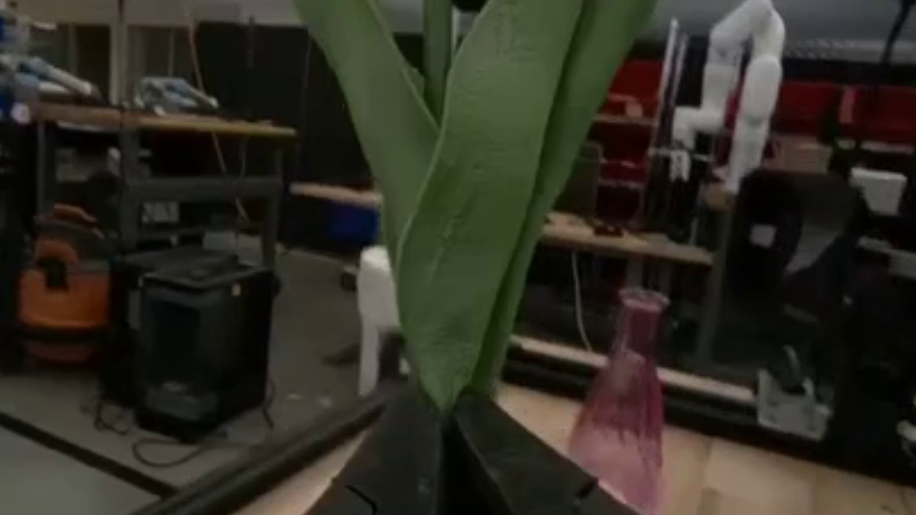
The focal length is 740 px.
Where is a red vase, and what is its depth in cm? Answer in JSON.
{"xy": [615, 443], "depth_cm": 50.8}
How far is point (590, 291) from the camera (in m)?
3.044
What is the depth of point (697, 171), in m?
2.404
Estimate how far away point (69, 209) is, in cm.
297.0
